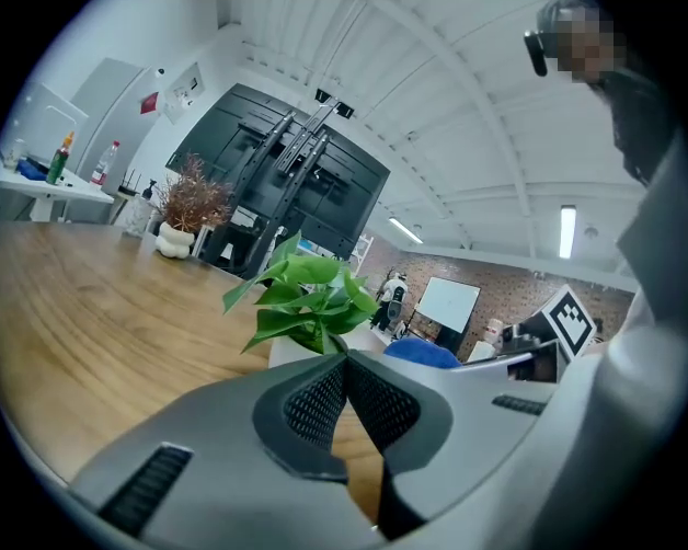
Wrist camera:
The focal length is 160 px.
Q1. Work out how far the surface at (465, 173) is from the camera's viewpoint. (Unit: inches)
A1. 73.8 in

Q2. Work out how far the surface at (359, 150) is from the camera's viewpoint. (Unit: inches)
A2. 34.8 in

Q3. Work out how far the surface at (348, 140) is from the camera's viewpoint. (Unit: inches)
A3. 33.6 in

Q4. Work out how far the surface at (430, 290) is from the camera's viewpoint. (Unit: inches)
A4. 137.4 in

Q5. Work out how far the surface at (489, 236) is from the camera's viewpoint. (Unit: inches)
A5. 112.5 in

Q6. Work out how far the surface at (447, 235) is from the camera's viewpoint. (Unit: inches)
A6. 147.0 in

